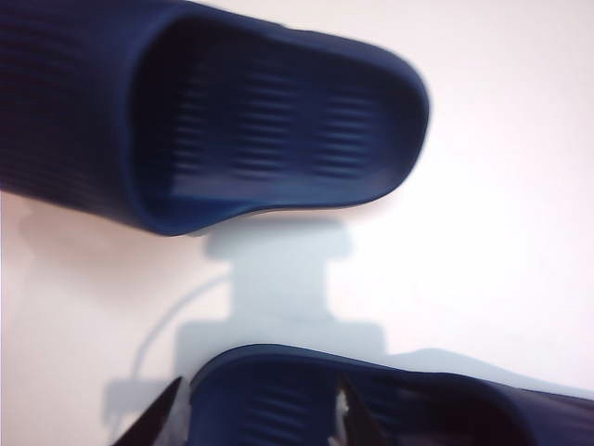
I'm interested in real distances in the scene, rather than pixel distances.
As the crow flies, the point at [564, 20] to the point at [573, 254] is 174 mm.
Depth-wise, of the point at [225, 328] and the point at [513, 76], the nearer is the point at [225, 328].
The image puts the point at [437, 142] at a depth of 277 mm.
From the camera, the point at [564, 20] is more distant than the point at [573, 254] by 52 mm.
